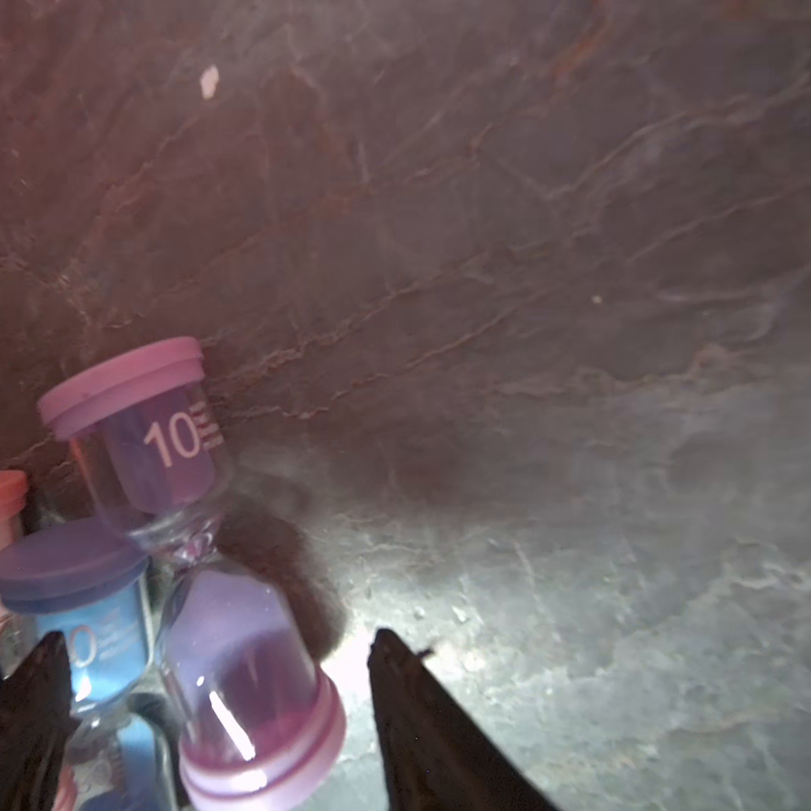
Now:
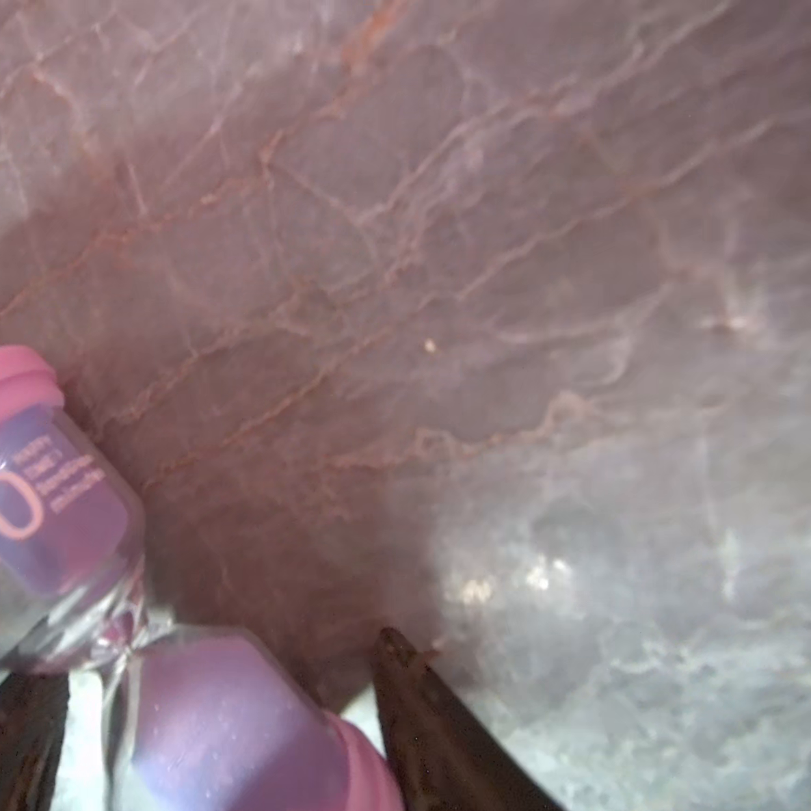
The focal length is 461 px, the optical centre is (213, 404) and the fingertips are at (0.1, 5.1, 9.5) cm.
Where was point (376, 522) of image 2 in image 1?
[531, 441]
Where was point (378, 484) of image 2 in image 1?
[538, 409]
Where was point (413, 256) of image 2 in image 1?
[591, 227]
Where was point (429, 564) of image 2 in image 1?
[574, 479]
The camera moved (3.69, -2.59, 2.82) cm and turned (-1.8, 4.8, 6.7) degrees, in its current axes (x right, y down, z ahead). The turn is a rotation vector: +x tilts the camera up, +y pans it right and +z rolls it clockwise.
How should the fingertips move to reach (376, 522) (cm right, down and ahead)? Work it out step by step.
Match in image 1: (531, 441)
Lens distortion: small
Corrected for the turn = (531, 441) rotated by (1.8, -4.8, -6.7) degrees = (478, 392)
Shift in y = 392 - 522 = -130 px
Pixels from centre = 392 - 404 = -12 px
Depth = (focal length · move down - pixels from centre · move ahead) / shift = (461 · (-2.59) - (-12) · 2.82) / (-130) = (-1193.99 - (-33.84)) / (-130) = -1160.15 / (-130) = 8.9 cm
Right of the camera ≈ 3.2 cm
Down from the camera ≈ 2.1 cm
From the fingertips = (right, down, depth) - fingertips = (3.2, 2.1, 8.9) - (0.1, 5.1, 9.5) = (3.1, -3.0, -0.6) cm
Would closing now pinch that exact spot? no
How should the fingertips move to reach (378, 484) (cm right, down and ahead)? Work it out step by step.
Match in image 1: (538, 409)
Lens distortion: small
Corrected for the turn = (538, 409) rotated by (1.8, -4.8, -6.7) degrees = (481, 361)
Shift in y = 361 - 484 = -123 px
Pixels from centre = 361 - 404 = -43 px
Depth = (focal length · move down - pixels from centre · move ahead) / shift = (461 · (-2.59) - (-43) · 2.82) / (-123) = (-1193.99 - (-121.26)) / (-123) = -1072.73 / (-123) = 8.7 cm
Right of the camera = (x - centre x) · depth / focal length = (378 - 213) · 8.7 / 461 = 3.1 cm
Down from the camera = (y - centre y) · depth / focal length = (484 - 404) · 8.7 / 461 = 1.5 cm
From the fingertips = (right, down, depth) - fingertips = (3.1, 1.5, 8.7) - (0.1, 5.1, 9.5) = (3.0, -3.6, -0.8) cm
Would closing now pinch that exact spot? no
